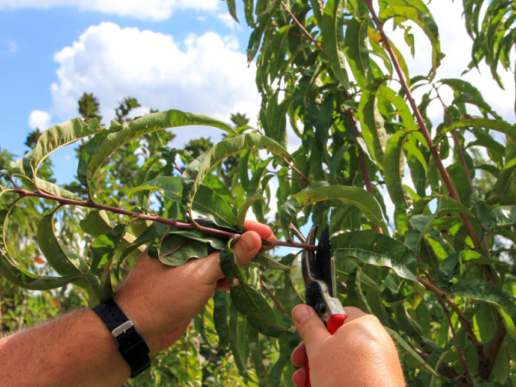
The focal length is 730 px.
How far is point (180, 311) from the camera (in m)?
0.669
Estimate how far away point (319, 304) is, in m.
0.679
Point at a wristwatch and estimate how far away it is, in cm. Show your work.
Pixel: (125, 336)
Endpoints: (104, 302), (145, 369)
Apparent size = √((145 - 104)² + (369 - 302)²) = 79 px
Actual size ≈ 7.3 cm
Depth = focal length · actual size / apparent size = 730 · 7.3 / 79 = 67.5 cm
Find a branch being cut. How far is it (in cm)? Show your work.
Pixel: (154, 219)
Endpoints: (9, 190), (314, 249)
Apparent size = √((314 - 9)² + (249 - 190)²) = 311 px
Actual size ≈ 26.9 cm
Depth = focal length · actual size / apparent size = 730 · 26.9 / 311 = 63.1 cm
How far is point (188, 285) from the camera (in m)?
0.657
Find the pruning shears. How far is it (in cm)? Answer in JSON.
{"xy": [327, 312], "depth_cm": 66.3}
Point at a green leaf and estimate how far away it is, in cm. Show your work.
Pixel: (139, 131)
Endpoints: (79, 161), (219, 119)
Apparent size = √((219 - 79)² + (161 - 119)²) = 146 px
Actual size ≈ 12.0 cm
Depth = focal length · actual size / apparent size = 730 · 12.0 / 146 = 60.0 cm
